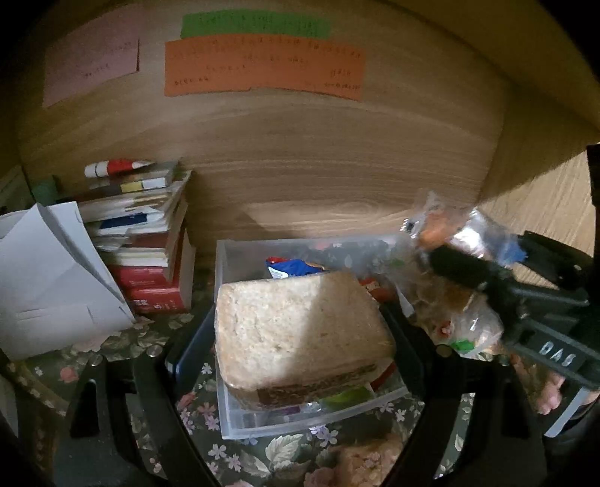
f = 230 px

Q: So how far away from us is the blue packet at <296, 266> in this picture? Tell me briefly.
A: I'd say 19.2cm.
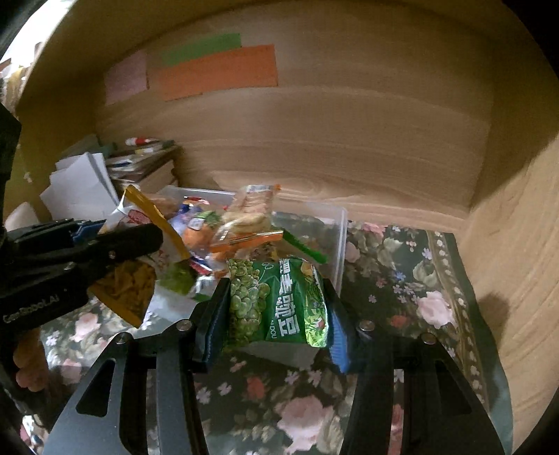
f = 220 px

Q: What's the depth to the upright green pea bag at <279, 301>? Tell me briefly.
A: Approximately 9.7cm.
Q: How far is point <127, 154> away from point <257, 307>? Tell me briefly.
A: My estimate is 36.6cm.
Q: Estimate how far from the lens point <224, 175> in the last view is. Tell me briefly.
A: The depth is 35.0cm.
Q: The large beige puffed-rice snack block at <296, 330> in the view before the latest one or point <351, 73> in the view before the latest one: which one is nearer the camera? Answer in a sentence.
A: Pretty sure it's the large beige puffed-rice snack block at <296, 330> in the view before the latest one.
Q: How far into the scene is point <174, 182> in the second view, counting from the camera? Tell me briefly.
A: Its depth is about 36.9cm.
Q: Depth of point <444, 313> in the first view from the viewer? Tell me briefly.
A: Approximately 15.5cm.
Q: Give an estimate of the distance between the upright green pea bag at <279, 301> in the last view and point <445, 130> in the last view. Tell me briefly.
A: About 29.8cm apart.
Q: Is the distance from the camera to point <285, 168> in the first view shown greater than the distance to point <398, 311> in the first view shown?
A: Yes
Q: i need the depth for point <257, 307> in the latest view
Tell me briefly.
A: Close to 9.8cm.
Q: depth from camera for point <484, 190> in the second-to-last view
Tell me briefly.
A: I'd estimate 34.2cm.
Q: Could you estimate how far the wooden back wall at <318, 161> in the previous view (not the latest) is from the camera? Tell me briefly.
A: That's 25.9cm.
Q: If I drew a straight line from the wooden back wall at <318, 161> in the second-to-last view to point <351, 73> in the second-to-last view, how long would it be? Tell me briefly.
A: approx 11.2cm
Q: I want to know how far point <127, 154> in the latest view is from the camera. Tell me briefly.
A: It's 30.0cm away.
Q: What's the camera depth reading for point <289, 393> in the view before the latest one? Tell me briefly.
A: 7.8cm or so.
